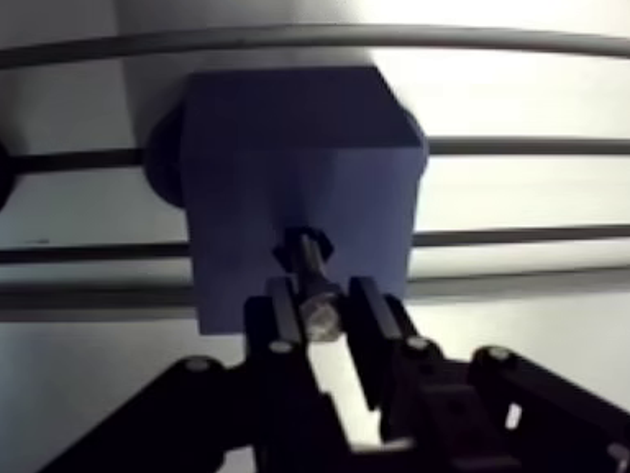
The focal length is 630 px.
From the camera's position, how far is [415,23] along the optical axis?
23.7cm

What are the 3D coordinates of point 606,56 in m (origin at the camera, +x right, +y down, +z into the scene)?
(0.134, -0.079, 0.254)

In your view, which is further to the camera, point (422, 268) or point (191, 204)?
point (422, 268)

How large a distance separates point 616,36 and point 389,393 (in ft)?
0.66

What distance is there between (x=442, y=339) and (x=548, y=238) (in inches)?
3.04

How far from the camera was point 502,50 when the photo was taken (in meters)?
0.25

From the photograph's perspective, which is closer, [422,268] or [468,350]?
[422,268]

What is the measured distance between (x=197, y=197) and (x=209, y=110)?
0.112ft

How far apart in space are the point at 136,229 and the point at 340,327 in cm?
14.1

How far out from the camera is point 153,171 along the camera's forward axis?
10.01 inches

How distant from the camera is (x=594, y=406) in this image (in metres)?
0.12

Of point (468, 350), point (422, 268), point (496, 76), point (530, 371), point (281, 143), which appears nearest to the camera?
point (530, 371)

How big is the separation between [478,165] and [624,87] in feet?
0.27

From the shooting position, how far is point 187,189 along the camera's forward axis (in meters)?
0.19

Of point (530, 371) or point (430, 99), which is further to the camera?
point (430, 99)

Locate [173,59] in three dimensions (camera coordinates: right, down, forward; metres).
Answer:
(-0.054, -0.069, 0.236)

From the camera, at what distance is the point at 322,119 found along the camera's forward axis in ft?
0.66

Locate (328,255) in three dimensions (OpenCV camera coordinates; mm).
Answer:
(4, 6, 205)

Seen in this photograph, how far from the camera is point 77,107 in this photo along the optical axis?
24.1 cm

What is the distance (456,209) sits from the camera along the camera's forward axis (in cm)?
29.2

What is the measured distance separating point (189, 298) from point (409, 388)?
0.19m

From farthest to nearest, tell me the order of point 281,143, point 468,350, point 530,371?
point 468,350, point 281,143, point 530,371

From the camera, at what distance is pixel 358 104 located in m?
0.21
